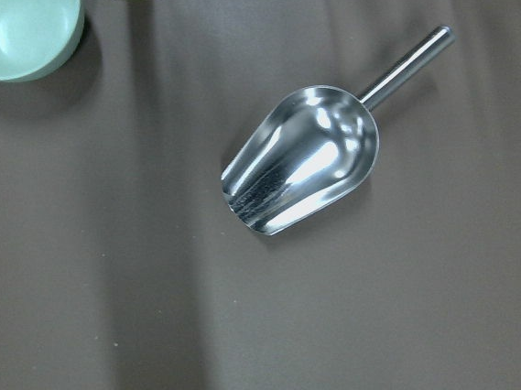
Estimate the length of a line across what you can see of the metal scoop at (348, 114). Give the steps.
True size ≈ 22.6 cm
Opposite edges: (242, 220), (430, 33)
Size in pixels = √((430 - 242)² + (220 - 33)²) = 265 px
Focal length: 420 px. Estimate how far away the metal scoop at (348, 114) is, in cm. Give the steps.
Distance = focal length × true size / size in pixels = 420 × 22.6 / 265 = 35.8 cm
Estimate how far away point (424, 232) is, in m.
0.387
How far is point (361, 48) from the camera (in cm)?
40.6
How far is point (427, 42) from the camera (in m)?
0.347
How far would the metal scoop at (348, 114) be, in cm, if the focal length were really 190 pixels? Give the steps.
Distance = focal length × true size / size in pixels = 190 × 22.6 / 265 = 16.2 cm
